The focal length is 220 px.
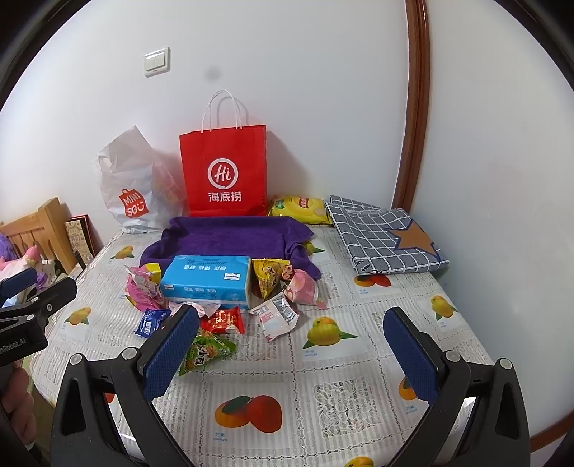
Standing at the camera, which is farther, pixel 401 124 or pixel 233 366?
pixel 401 124

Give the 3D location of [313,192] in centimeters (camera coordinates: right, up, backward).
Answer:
(7.1, 16.9, -70.2)

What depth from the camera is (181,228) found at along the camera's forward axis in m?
0.557

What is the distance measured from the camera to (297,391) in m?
0.240

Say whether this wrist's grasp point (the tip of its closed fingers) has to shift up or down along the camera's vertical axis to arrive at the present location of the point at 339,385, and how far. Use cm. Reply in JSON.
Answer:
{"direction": "down", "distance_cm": 15.1}

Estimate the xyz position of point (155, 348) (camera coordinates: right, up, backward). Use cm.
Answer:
(-5.2, -4.0, -6.6)

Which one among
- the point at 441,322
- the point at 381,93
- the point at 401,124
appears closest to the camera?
the point at 441,322

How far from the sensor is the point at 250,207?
1.929ft

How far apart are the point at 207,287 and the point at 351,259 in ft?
0.969

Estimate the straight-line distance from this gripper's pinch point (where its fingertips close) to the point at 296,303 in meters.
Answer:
0.241

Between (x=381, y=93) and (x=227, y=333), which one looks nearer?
(x=227, y=333)

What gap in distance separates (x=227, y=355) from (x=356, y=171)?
2.072 feet

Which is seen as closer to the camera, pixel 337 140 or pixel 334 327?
pixel 334 327

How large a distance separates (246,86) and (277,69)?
0.099m

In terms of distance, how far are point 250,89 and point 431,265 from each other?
657mm

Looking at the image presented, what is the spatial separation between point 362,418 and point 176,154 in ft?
2.522

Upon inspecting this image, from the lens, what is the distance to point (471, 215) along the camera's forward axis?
0.391m

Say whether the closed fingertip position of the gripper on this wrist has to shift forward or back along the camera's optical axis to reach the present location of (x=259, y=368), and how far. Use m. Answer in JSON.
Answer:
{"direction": "forward", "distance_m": 0.137}

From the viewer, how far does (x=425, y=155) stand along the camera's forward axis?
0.561 metres

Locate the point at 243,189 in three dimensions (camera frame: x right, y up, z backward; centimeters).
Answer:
(-12.7, 14.5, -56.0)

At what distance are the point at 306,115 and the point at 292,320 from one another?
54.3 cm

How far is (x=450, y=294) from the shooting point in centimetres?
46.3

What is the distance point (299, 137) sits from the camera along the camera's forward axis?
598 mm

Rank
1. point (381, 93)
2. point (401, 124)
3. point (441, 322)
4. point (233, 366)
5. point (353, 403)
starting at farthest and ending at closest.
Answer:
point (401, 124) > point (381, 93) > point (441, 322) > point (233, 366) > point (353, 403)

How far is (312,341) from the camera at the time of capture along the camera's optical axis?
31.0 centimetres

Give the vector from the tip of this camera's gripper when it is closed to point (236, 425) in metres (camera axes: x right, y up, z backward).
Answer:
(-0.067, -0.181, -0.064)

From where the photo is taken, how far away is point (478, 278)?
36.4 cm
